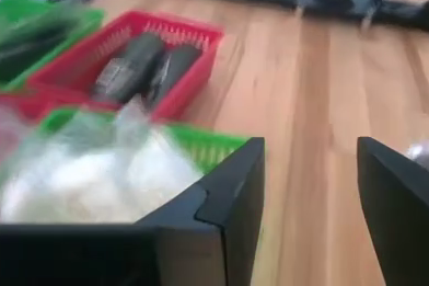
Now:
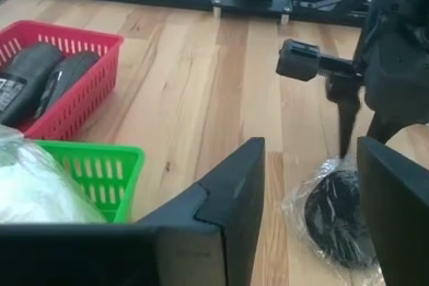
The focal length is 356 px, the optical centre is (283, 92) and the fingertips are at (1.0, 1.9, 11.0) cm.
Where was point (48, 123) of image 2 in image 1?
[164, 108]
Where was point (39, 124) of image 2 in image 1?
[158, 108]
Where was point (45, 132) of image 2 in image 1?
[162, 116]
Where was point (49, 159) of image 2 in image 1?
[177, 143]
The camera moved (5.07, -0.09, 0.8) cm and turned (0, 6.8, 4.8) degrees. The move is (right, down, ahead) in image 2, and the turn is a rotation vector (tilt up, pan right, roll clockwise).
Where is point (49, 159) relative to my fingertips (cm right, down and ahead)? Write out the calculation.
Same point in image 1: (177, 143)
Lens distortion: small
Without the rotation = (177, 143) rotated by (0, -6.8, -4.8) degrees = (134, 156)
Parallax in x = 134 − 49 = 85 px
Pixels from centre = 134 − 283 = -149 px
Depth = (focal length × move right − pixels from centre × move ahead) / parallax = (356 × 5.07 − (-149) × 0.8) / 85 = (1804.92 − (-119.2)) / 85 = 1924.12 / 85 = 22.6 cm
Right of the camera ≈ -15.0 cm
Down from the camera ≈ 4.3 cm
Offset = (right, down, depth) − fingertips = (-15.0, 4.3, 22.6) − (1.0, 1.9, 11.0) = (-16.0, 2.4, 11.6) cm
Between the fingers? no
